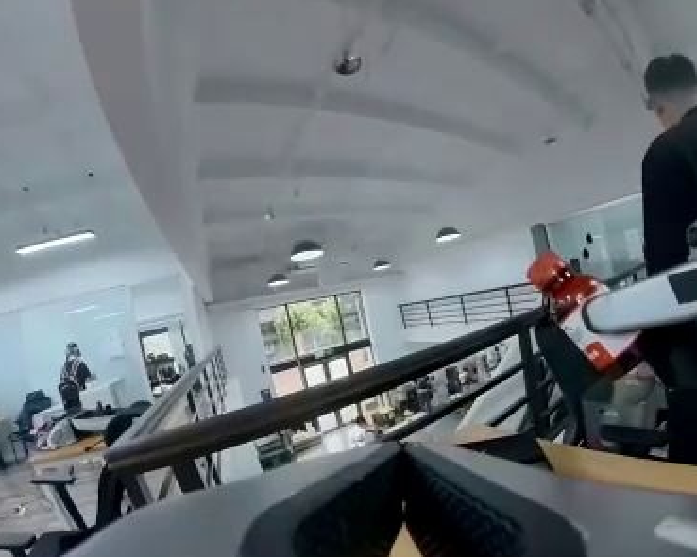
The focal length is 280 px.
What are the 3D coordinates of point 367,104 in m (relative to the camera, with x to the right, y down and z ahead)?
(0.173, -2.251, 3.459)

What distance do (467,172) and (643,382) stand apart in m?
5.847

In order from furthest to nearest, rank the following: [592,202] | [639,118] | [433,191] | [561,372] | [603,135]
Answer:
[433,191] > [592,202] > [603,135] > [639,118] > [561,372]

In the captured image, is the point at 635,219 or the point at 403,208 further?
the point at 403,208

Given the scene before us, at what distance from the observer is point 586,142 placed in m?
4.058

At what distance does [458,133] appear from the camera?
4175 mm

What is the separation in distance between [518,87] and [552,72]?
19.71 inches

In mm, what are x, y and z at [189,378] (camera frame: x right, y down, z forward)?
(-1102, 651, 1819)

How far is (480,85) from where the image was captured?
3.140 m

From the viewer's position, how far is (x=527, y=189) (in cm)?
535.0

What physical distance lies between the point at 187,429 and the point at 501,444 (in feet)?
2.495

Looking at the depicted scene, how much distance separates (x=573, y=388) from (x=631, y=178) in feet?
17.720

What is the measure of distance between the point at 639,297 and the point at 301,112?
393.9cm

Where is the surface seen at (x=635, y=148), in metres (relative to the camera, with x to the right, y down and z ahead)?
(4.815, -2.499, 3.269)

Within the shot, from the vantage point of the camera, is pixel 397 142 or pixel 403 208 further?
pixel 403 208

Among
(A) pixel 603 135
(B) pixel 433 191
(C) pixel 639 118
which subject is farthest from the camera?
(B) pixel 433 191

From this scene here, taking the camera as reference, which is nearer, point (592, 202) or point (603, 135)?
point (603, 135)

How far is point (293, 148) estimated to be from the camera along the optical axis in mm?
4134

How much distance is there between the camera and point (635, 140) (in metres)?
3.230

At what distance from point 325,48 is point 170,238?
91.87 inches

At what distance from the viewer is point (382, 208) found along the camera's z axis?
6.583m

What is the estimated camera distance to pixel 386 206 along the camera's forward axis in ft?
21.802

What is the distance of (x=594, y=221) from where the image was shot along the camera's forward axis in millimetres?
4718
